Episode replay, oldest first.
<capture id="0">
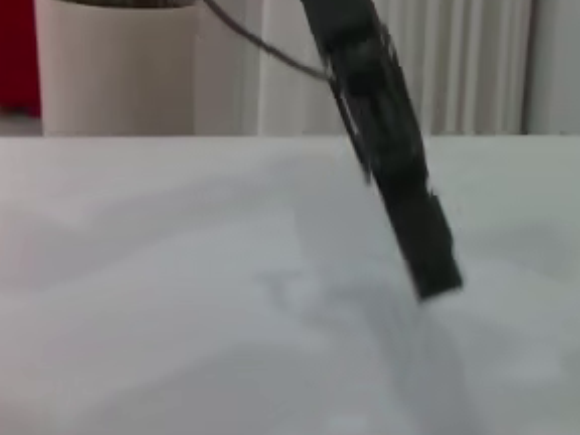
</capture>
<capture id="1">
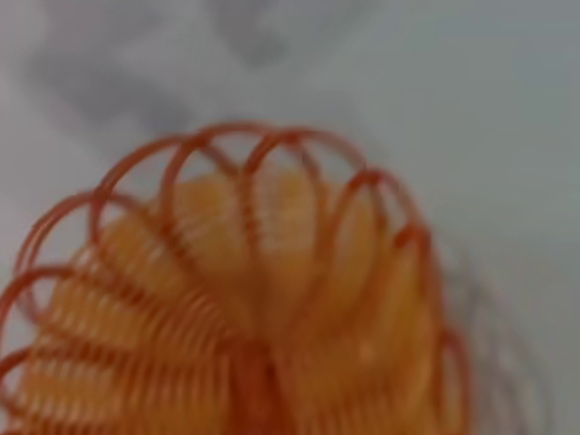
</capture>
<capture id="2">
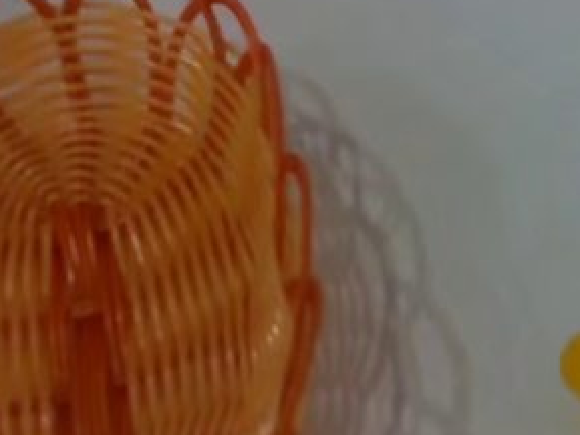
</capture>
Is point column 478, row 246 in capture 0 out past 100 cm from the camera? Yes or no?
no
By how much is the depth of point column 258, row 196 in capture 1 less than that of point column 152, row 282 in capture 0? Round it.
26 cm
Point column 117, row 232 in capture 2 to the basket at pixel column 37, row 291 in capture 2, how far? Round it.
approximately 2 cm
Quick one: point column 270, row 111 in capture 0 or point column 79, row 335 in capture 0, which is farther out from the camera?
point column 270, row 111 in capture 0
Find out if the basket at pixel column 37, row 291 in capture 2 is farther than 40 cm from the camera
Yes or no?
no
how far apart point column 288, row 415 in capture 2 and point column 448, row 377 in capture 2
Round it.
approximately 5 cm
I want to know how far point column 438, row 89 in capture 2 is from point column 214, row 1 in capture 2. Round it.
approximately 6 cm
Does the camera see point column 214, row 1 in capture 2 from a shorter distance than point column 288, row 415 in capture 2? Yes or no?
no
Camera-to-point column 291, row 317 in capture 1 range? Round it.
approximately 36 cm
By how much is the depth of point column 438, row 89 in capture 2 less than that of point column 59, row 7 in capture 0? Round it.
196 cm
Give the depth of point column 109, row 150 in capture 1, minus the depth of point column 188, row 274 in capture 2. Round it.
15 cm
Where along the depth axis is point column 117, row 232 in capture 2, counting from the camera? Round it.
approximately 31 cm
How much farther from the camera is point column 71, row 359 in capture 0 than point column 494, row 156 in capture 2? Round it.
26 cm
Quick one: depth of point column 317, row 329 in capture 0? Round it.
approximately 58 cm
